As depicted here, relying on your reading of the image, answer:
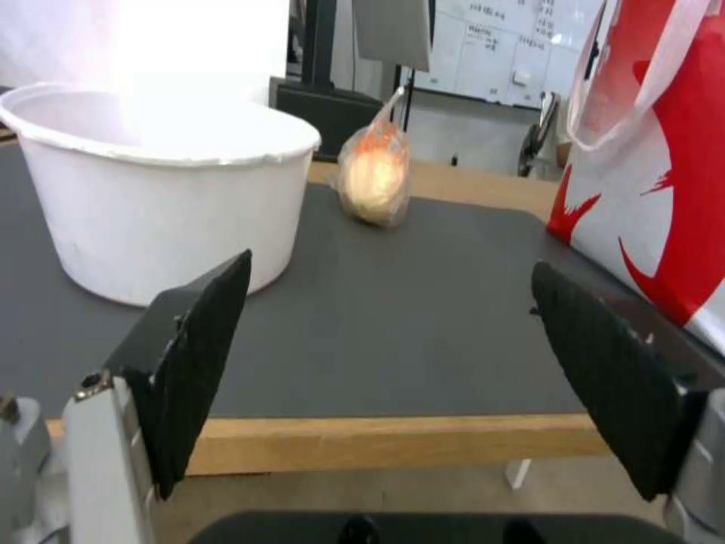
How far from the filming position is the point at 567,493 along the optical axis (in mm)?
1311

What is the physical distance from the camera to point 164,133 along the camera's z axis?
393mm

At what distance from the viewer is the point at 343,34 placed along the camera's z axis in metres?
2.757

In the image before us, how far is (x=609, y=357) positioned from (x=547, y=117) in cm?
246.3

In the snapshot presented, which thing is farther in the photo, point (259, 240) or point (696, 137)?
point (696, 137)

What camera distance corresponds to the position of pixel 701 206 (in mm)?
343

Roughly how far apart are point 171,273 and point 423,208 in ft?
1.269

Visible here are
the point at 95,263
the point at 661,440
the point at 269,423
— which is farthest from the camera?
the point at 95,263

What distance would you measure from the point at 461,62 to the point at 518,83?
0.544 m

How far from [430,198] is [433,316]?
1.057ft

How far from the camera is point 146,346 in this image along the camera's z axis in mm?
83

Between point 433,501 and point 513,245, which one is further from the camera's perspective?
point 433,501

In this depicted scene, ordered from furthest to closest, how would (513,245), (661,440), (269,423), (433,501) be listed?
(433,501) > (513,245) > (269,423) > (661,440)

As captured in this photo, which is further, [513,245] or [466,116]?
[466,116]

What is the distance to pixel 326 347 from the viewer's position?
0.277 metres

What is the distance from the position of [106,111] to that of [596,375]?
0.425m

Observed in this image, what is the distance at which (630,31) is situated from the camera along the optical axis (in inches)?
15.35

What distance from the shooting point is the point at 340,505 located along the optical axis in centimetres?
115.4

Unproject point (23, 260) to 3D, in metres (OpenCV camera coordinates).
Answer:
(-0.272, -0.008, 0.290)

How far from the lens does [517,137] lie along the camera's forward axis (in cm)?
338.5

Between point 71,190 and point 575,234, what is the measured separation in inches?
22.12

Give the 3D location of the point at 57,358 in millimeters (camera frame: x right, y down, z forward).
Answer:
(-189, 40, 224)

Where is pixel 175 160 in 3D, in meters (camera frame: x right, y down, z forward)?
(-0.114, -0.052, 0.222)
